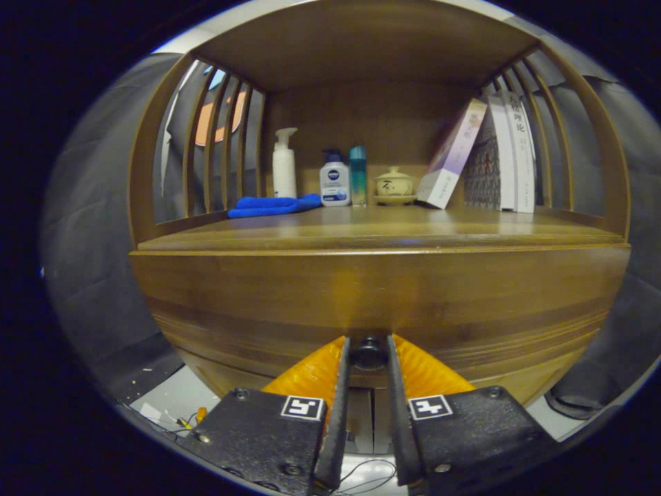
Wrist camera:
i need the depth for the white pump bottle located at (x=284, y=164)
(in cm) Use a full sentence.

Relative to the camera, the white pump bottle located at (x=284, y=164) sits at a depth of 40 centimetres.

By what amount is the lotion bottle located at (x=334, y=180) deeper than the blue cloth located at (x=272, y=204), in cm? Use a full sentence.

Relative to the camera, the lotion bottle located at (x=334, y=180) is deeper than the blue cloth located at (x=272, y=204) by 7 centimetres.

How much distance separates the camera from the spot at (x=323, y=312), in cm? Use a full sentence.

The spot at (x=323, y=312) is at a depth of 14 centimetres.

